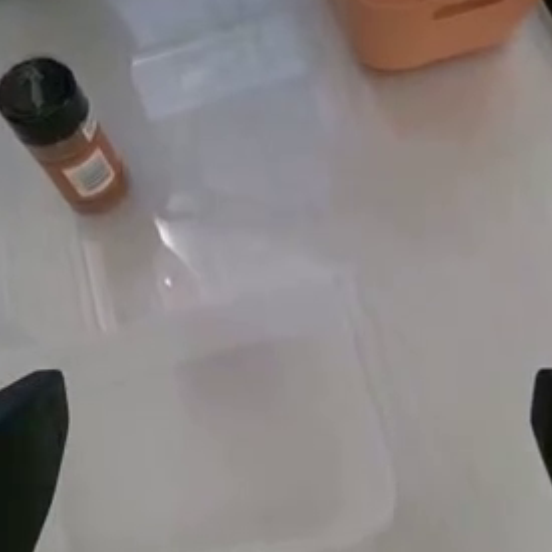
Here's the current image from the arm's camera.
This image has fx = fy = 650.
To grasp the black-lidded spice jar at (43, 103), the gripper must open about 4.0 cm.
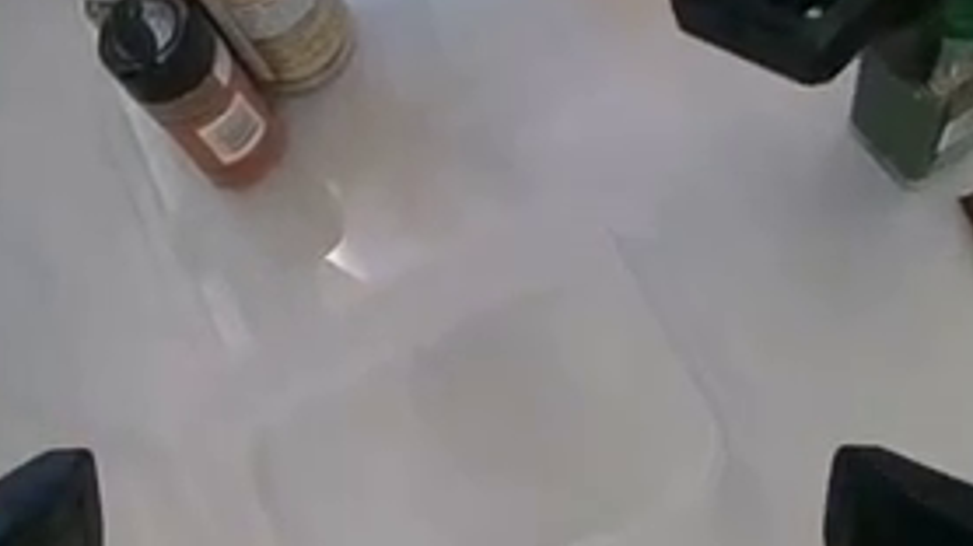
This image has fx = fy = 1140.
To grasp the barcoded jar at (162, 50), the gripper must open about 4.2 cm.
